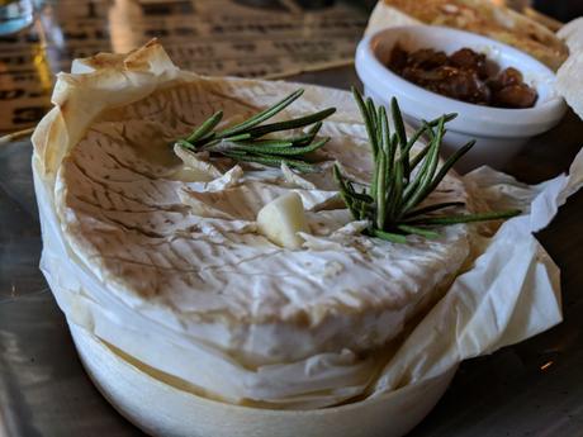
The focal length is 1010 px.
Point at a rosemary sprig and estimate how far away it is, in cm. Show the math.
Pixel: (404, 177)
Edges: (352, 88), (431, 237)
Size in pixels = sqrt((431 - 352)^2 + (237 - 88)^2) = 169 px
True size ≈ 4.5 cm
Depth = focal length * true size / size in pixels = 1010 * 4.5 / 169 = 26.9 cm
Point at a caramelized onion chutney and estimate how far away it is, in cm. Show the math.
Pixel: (464, 77)
Edges: (390, 57), (538, 96)
Size in pixels = sqrt((538 - 390)^2 + (96 - 57)^2) = 153 px
True size ≈ 5.6 cm
Depth = focal length * true size / size in pixels = 1010 * 5.6 / 153 = 37.0 cm
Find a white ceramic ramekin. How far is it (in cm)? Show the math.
Pixel: (470, 117)
Edges: (356, 51), (551, 127)
Size in pixels = sqrt((551 - 356)^2 + (127 - 51)^2) = 209 px
True size ≈ 7.4 cm
Depth = focal length * true size / size in pixels = 1010 * 7.4 / 209 = 35.8 cm
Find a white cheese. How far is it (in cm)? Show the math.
Pixel: (230, 267)
Edges: (58, 176), (401, 328)
Size in pixels = sqrt((401 - 58)^2 + (328 - 176)^2) = 375 px
True size ≈ 9.4 cm
Depth = focal length * true size / size in pixels = 1010 * 9.4 / 375 = 25.3 cm
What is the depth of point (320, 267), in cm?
25.5
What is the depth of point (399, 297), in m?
0.25
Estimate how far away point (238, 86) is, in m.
0.33
